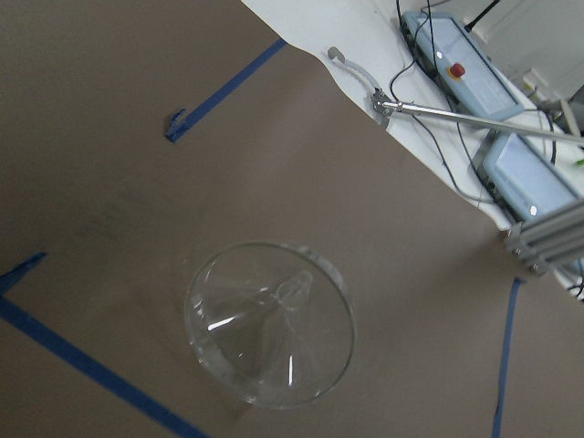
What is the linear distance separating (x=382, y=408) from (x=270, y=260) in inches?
6.00

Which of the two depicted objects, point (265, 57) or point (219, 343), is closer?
point (219, 343)

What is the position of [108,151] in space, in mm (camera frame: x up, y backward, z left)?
(54, -325, 141)

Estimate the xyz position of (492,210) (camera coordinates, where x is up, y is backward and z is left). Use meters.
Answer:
(0.019, -0.771, -0.364)

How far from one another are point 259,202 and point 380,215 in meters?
0.143

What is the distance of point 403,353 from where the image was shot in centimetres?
38.3

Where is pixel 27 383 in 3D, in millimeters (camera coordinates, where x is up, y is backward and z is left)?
(-93, -239, 150)

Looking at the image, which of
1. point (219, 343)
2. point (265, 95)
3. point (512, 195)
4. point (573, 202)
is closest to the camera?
point (219, 343)

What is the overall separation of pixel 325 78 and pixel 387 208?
17.3 cm

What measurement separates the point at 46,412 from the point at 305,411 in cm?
17.0

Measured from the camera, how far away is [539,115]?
1081 mm

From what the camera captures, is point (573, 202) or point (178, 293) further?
point (573, 202)

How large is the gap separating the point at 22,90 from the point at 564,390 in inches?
23.82

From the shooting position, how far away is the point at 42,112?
12.30 inches

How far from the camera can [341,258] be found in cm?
39.6

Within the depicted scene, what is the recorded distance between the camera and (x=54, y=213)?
286mm

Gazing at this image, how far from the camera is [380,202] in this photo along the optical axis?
0.458m

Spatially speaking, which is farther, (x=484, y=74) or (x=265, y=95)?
(x=484, y=74)

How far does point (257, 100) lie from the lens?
1.414 ft

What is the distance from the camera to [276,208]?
384 mm

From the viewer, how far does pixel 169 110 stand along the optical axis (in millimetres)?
370

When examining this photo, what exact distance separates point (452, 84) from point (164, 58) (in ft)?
2.120

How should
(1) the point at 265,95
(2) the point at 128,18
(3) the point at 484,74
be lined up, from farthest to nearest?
(3) the point at 484,74 → (1) the point at 265,95 → (2) the point at 128,18
